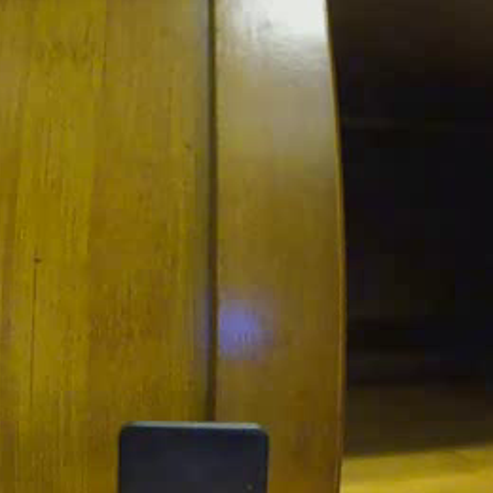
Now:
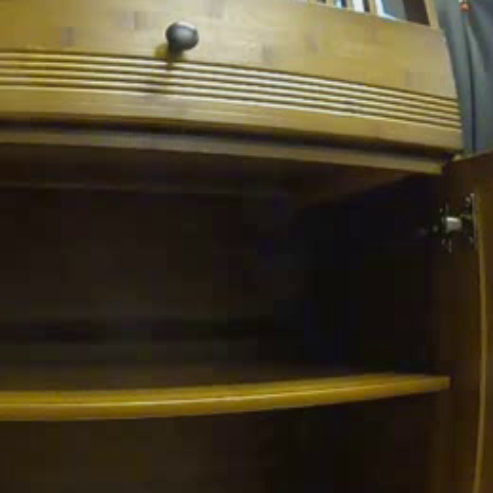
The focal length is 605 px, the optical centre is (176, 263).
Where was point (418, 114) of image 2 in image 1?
out of view
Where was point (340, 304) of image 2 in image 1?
out of view
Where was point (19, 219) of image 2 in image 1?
hidden
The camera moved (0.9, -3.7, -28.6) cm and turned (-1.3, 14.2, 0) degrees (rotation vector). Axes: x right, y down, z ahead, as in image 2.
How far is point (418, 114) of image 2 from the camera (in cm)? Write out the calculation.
Same point in image 1: out of view, so can't triangulate
Estimated depth ≈ 51.0 cm
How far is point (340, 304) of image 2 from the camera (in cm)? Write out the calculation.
Same point in image 1: out of view, so can't triangulate
Estimated depth ≈ 73.7 cm
